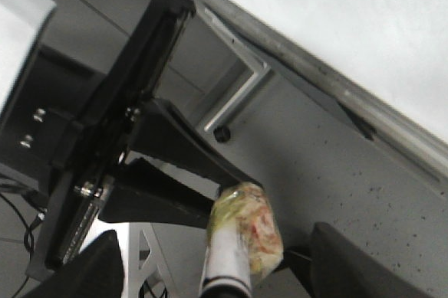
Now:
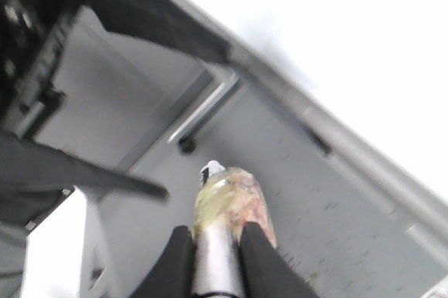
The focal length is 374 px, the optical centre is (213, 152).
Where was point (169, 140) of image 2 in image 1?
[205, 129]
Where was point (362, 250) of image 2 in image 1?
[410, 233]
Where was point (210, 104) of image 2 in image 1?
[245, 91]
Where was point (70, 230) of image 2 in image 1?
hidden
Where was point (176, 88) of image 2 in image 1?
[210, 77]
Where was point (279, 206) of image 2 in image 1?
[320, 191]
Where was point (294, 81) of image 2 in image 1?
[332, 63]
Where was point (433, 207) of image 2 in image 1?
out of view
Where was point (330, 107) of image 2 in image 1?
[371, 88]
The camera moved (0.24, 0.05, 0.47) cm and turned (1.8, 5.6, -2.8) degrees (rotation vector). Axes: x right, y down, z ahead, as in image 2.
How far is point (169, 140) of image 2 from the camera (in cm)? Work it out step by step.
In image 1: (205, 129)
Lens distortion: small
With the camera's turn undone = (205, 129) rotated by (-1.8, -5.6, 2.8) degrees = (169, 139)
Shift in y = 139 − 140 = -1 px, too small to triangulate
Estimated depth ≈ 151.4 cm
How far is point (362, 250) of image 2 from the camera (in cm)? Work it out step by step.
In image 1: (410, 233)
Lens distortion: small
With the camera's turn undone = (410, 233) rotated by (-1.8, -5.6, 2.8) degrees = (362, 250)
Shift in x = 362 − 362 = 0 px, too small to triangulate
Estimated depth ≈ 103.8 cm
